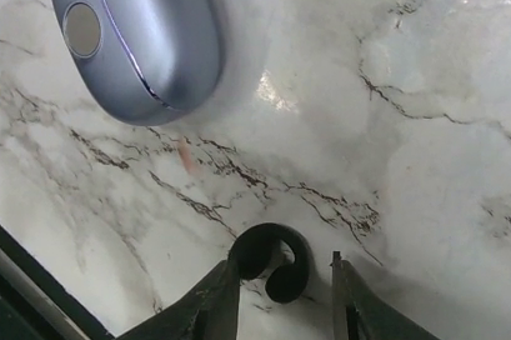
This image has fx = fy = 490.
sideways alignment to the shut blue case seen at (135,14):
left 4 centimetres
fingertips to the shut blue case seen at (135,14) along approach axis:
5 centimetres
